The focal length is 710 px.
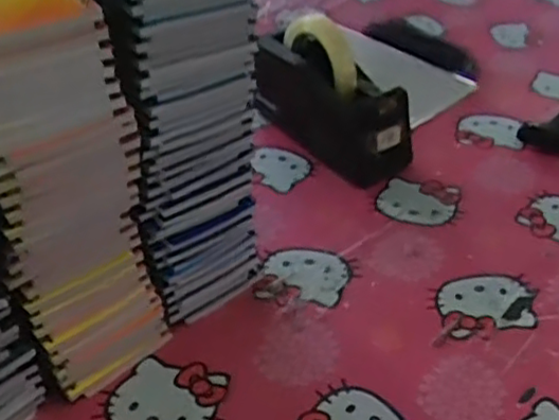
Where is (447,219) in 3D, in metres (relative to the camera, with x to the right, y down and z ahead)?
(0.163, 0.009, 0.681)

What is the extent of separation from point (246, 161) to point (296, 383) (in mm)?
175

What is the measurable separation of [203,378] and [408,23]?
0.632 m

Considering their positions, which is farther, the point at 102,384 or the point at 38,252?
the point at 102,384

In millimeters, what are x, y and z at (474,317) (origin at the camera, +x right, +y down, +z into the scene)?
(164, 90, 587)

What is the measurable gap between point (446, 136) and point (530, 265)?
216 millimetres

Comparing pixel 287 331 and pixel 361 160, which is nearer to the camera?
pixel 287 331

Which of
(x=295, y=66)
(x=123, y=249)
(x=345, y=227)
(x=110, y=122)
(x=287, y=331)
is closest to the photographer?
(x=110, y=122)

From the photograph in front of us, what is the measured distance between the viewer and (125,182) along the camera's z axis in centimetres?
47.7

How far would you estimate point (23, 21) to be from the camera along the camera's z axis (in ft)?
1.281

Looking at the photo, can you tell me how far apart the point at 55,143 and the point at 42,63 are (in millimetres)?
51

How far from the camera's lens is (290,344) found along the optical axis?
57.0 cm

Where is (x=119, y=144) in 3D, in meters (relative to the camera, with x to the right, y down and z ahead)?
(-0.101, -0.041, 0.456)

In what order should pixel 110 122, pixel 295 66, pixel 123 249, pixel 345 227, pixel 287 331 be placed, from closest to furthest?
1. pixel 110 122
2. pixel 123 249
3. pixel 287 331
4. pixel 345 227
5. pixel 295 66

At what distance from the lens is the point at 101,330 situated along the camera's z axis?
1.725ft

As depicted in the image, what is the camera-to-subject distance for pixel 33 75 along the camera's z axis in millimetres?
399

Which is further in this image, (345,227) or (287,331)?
(345,227)

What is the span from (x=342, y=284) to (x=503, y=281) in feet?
0.468

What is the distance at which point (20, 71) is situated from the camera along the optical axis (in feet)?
1.293

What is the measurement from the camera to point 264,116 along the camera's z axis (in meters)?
0.826

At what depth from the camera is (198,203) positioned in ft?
1.794

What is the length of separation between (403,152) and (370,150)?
38mm

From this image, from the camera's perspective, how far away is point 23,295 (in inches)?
18.86
